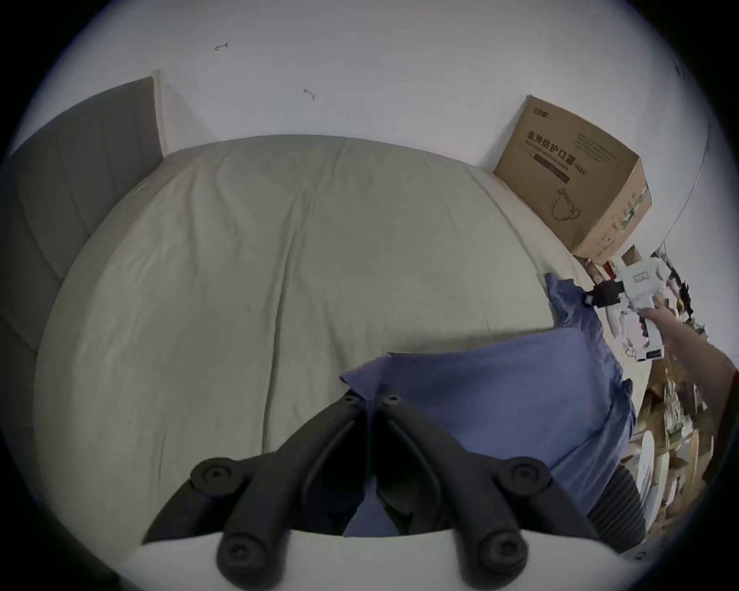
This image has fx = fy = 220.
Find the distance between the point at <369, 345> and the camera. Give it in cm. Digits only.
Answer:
22.0
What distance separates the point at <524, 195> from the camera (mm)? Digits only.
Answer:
751
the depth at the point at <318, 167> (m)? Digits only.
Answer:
0.455
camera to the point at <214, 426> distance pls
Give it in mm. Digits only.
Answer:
139
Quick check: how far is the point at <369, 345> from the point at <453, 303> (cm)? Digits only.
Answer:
13.2
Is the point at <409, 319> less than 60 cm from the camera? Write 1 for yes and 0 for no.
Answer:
1
